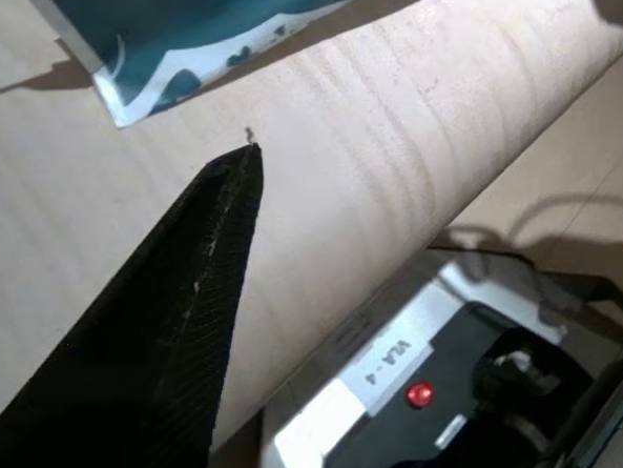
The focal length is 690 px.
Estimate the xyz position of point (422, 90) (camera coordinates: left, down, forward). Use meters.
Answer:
(-0.044, -0.056, 0.265)

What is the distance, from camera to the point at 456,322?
0.79m

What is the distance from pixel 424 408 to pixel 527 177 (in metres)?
0.54

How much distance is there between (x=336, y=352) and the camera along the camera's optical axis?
2.494 ft

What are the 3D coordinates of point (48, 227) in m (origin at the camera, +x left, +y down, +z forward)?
(0.081, -0.002, 0.225)

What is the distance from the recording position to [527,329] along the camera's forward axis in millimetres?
811

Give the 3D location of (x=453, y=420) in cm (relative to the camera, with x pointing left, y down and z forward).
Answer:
(-15.7, 20.5, 75.2)

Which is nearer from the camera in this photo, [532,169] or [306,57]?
[306,57]

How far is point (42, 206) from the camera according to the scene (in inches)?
8.93

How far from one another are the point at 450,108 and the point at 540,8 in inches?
2.86

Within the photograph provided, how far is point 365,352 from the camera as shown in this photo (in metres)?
0.76

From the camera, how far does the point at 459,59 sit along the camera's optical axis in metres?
0.27

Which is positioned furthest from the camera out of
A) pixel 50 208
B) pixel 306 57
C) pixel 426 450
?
pixel 426 450

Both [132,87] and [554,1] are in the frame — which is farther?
[554,1]

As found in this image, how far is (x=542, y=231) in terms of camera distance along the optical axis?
113.0 centimetres

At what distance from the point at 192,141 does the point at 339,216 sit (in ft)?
0.19

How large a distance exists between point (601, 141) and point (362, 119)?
1058 millimetres

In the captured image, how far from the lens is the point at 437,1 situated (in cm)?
27.9

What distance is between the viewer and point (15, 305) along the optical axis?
217mm

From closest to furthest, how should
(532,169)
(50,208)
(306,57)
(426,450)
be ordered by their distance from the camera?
1. (50,208)
2. (306,57)
3. (426,450)
4. (532,169)

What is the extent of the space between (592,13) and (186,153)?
195mm

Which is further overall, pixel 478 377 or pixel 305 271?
pixel 478 377

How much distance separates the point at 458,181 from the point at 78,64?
144mm
